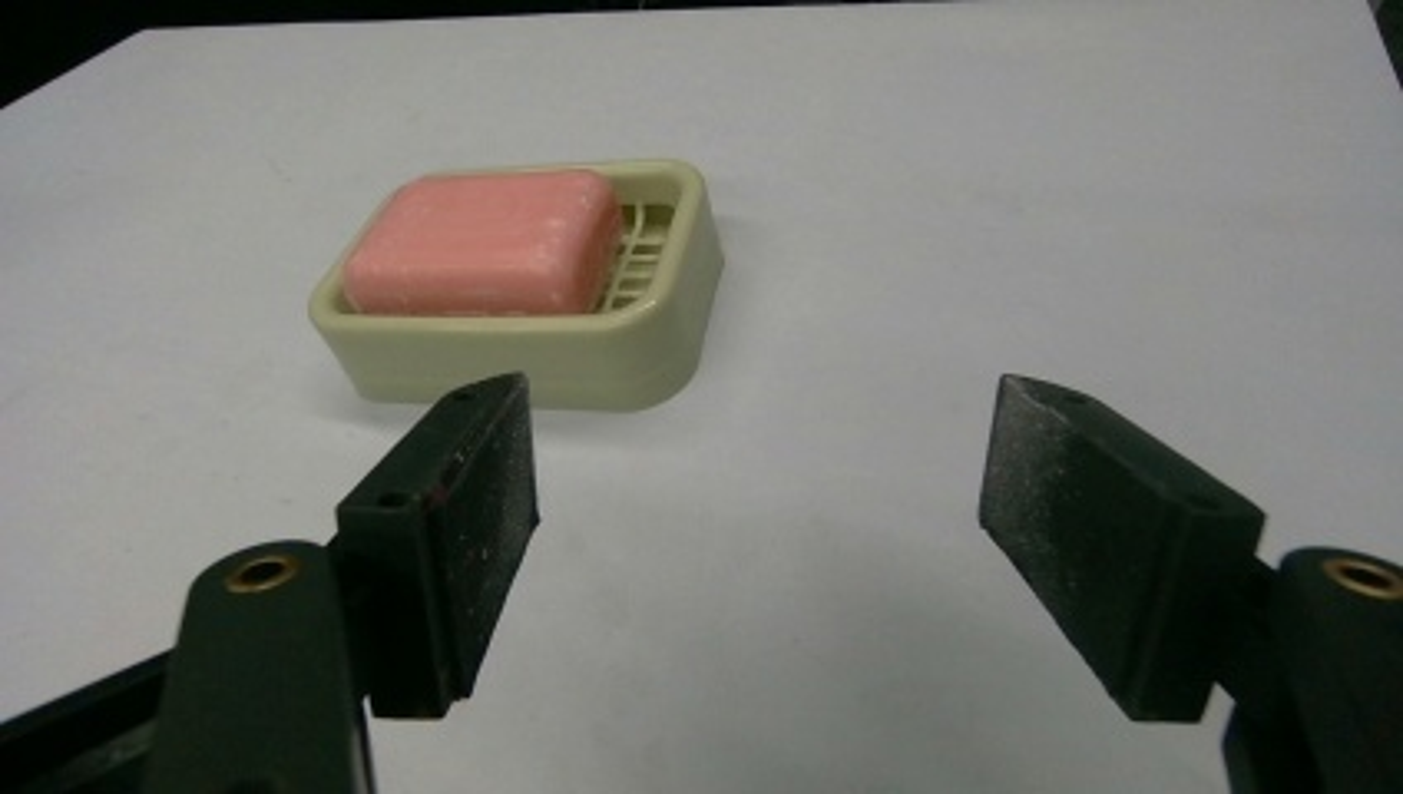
(1) Measure the soap dish at column 607, row 358 to the pink soap bar at column 484, row 243, straight line. [cm] A rough figure will do.
Solution: I get 5 cm.
(2) Could you estimate how far the soap dish is from the camera, in cm? A rough figure will do.
Solution: Maybe 20 cm.
(3) Guess how far the pink soap bar is from the lens. [cm] A rough figure will do.
Solution: Maybe 21 cm.
(4) Sanity check: how long is the pink soap bar really, in cm? A rough figure will do.
Solution: Looks like 8 cm.
